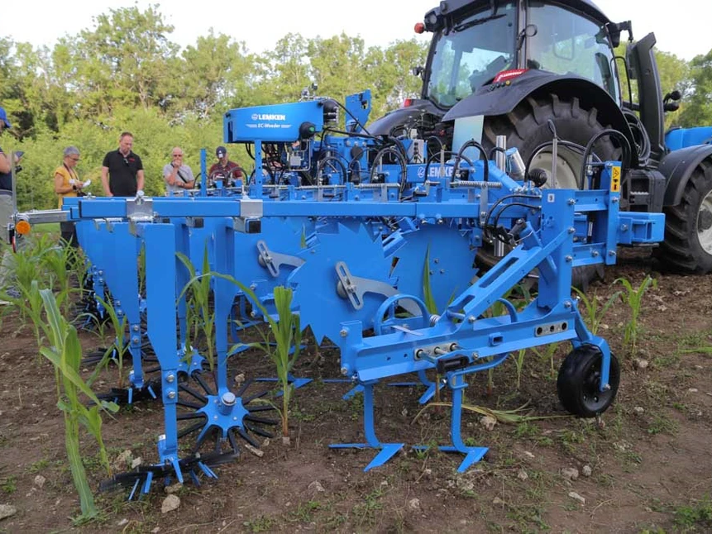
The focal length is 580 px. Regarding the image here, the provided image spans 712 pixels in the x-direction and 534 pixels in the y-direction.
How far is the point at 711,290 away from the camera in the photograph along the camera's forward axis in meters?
4.82

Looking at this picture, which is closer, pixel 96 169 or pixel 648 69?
pixel 648 69

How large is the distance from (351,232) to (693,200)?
13.0 ft

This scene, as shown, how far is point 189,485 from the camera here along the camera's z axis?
6.59ft

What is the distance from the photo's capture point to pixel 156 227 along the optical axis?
187 centimetres

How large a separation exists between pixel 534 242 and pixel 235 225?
4.18 feet

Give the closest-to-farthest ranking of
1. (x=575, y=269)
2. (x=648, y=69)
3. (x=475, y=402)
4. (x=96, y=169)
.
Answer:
1. (x=475, y=402)
2. (x=575, y=269)
3. (x=648, y=69)
4. (x=96, y=169)

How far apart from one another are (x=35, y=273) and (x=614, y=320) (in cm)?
382

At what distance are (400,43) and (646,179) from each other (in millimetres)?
33773

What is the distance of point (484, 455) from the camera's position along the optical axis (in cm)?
224

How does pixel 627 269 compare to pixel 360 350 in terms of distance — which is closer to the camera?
pixel 360 350

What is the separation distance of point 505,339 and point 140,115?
785 inches

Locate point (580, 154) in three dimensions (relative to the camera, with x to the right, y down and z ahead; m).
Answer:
(1.55, -0.78, 4.09)

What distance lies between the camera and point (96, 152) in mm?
15532

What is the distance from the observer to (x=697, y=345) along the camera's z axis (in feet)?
11.5

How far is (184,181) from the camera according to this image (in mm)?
7681

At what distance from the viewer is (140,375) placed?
277 cm

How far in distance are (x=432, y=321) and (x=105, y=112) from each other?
2765cm

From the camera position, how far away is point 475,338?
2.29m

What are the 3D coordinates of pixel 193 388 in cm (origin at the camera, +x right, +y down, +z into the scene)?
(-84, 63, 300)

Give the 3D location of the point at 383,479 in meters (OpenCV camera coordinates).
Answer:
(0.10, 0.75, 2.08)

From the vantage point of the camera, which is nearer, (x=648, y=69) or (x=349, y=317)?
(x=349, y=317)

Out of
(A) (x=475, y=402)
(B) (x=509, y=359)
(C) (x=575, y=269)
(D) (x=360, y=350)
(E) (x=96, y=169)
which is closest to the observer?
(D) (x=360, y=350)
